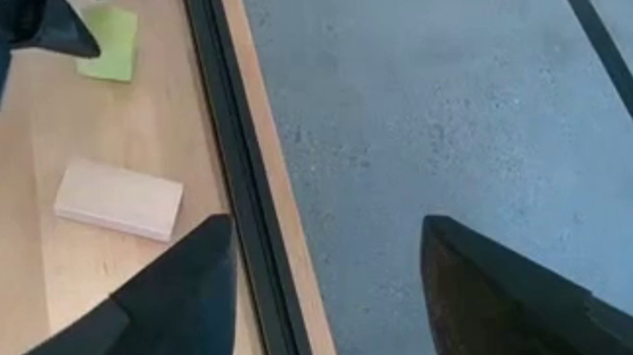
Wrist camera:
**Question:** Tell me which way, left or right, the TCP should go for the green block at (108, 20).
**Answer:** Left

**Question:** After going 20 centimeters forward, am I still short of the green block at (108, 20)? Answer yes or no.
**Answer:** Yes

